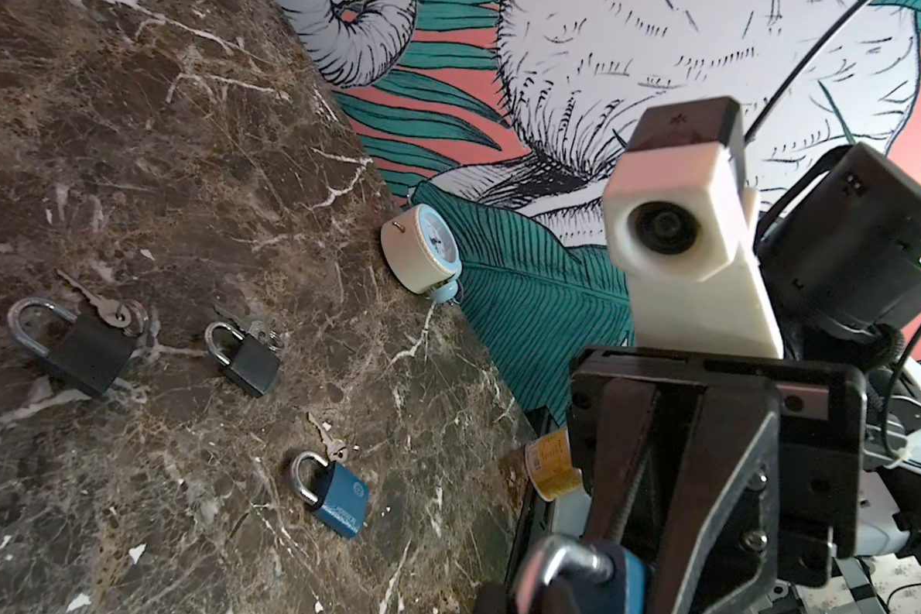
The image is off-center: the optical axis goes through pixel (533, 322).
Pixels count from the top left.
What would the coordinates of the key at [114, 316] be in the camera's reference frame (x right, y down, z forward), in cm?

(-22.2, 0.3, 28.6)

